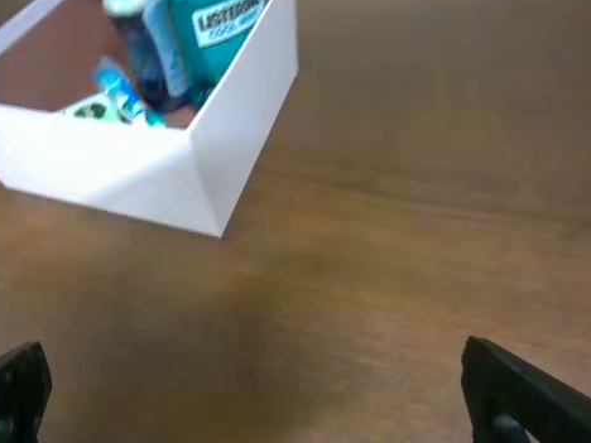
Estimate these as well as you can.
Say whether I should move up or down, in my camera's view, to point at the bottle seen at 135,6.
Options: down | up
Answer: up
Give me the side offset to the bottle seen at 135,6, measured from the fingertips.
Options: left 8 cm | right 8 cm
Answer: left 8 cm
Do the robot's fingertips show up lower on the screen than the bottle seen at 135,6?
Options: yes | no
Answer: yes
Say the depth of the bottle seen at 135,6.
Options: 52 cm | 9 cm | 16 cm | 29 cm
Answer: 29 cm
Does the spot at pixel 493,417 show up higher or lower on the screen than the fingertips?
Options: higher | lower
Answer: lower
